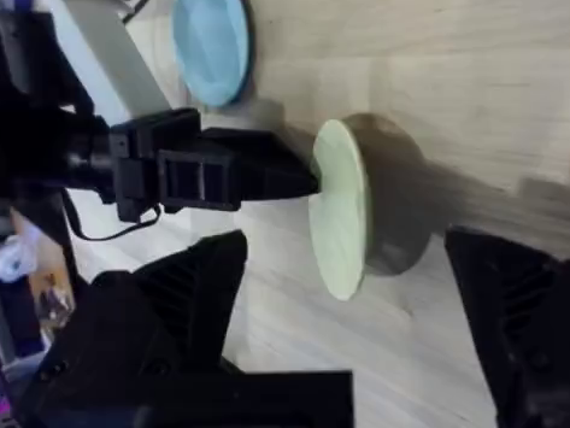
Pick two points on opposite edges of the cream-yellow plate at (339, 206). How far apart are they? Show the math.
Real size: about 11.0 cm
Opposite edges: (339, 121), (339, 298)
Size in the image = 298 - 121 = 177 px
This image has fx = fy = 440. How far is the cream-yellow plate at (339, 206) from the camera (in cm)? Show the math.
Depth = focal length * real size / size in the image = 440 * 11.0 / 177 = 27.3 cm
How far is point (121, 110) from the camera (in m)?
0.291
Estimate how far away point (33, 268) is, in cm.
146.1
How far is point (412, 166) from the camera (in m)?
0.267
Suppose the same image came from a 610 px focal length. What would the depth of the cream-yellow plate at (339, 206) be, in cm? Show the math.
Depth = focal length * real size / size in the image = 610 * 11.0 / 177 = 37.9 cm
